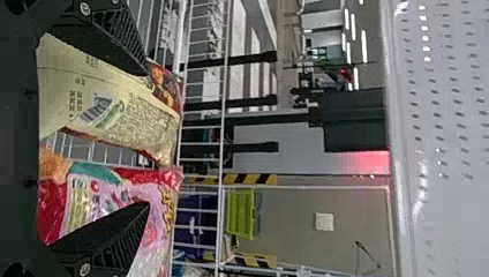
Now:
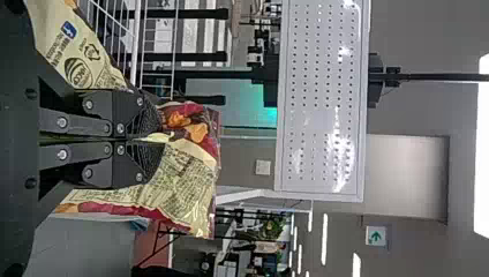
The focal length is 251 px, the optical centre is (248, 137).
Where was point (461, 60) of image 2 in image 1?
out of view
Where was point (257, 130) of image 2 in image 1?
[315, 179]
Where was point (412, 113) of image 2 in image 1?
out of view
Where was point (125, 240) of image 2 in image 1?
out of view
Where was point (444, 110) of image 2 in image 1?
out of view
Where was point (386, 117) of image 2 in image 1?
hidden
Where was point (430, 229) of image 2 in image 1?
out of view
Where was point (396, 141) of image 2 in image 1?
out of view
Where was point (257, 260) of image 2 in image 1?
out of view
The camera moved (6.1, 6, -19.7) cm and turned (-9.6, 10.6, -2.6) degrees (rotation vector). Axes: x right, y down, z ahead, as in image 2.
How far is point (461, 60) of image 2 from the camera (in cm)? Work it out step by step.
Match in image 1: out of view, so can't triangulate
Estimated depth ~ 203.5 cm
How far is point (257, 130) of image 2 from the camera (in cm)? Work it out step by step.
Match in image 1: (315, 179)
Lens distortion: small
With the camera's turn undone = (315, 179) rotated by (9.6, -10.6, 2.6) degrees = (265, 138)
Shift in x = 265 - 257 = 8 px, too small to triangulate
Estimated depth ~ 229.4 cm
